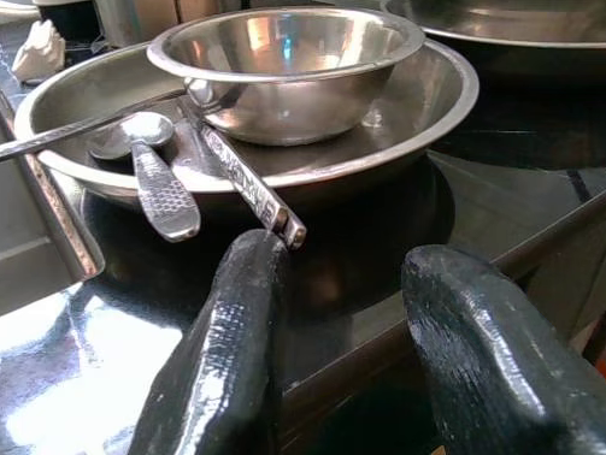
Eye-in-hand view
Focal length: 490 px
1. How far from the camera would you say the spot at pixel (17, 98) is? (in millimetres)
318 millimetres
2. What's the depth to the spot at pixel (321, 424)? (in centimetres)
13.1 centimetres
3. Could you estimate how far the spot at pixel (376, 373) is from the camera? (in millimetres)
137 millimetres
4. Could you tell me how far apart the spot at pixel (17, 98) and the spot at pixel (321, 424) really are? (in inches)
12.1 inches
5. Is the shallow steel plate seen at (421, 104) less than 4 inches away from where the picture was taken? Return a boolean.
false
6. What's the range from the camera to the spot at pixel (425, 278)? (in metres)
0.085 metres
